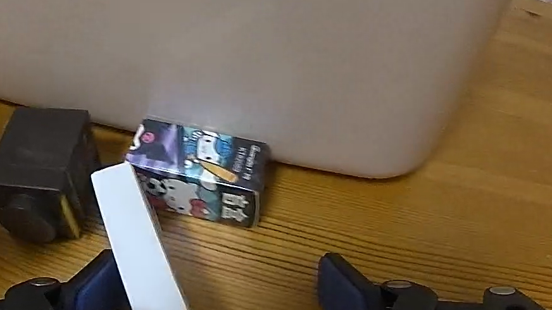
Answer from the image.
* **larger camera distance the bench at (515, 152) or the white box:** The bench
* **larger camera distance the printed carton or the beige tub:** The printed carton
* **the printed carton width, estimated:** 3.4 cm
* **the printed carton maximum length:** 5.3 cm
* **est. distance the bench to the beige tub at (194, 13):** 18.3 cm
